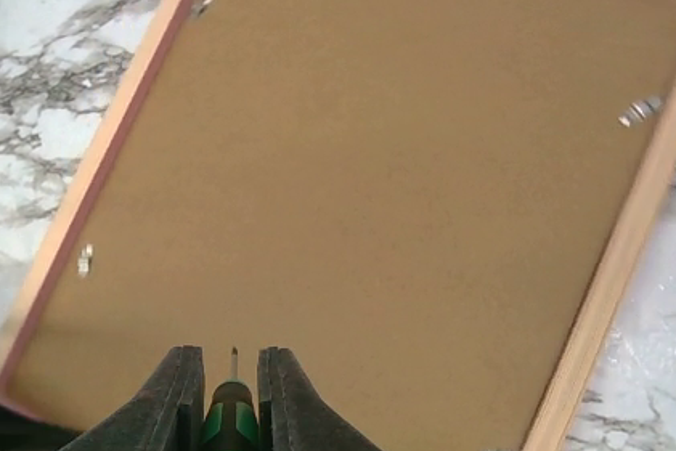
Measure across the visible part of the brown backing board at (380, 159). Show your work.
Physical size ≈ 33.8 cm
Opposite edges: (140, 58), (629, 265)
Size in the image = √((629 - 140)² + (265 - 58)²) = 531 px
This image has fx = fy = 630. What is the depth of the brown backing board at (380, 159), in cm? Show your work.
Distance from the camera = focal length × physical size / size in the image = 630 × 33.8 / 531 = 40.1 cm
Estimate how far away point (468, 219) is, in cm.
36.1
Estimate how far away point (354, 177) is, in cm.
38.6
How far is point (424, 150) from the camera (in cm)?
37.8
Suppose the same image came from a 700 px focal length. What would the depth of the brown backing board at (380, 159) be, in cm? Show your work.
Distance from the camera = focal length × physical size / size in the image = 700 × 33.8 / 531 = 44.6 cm
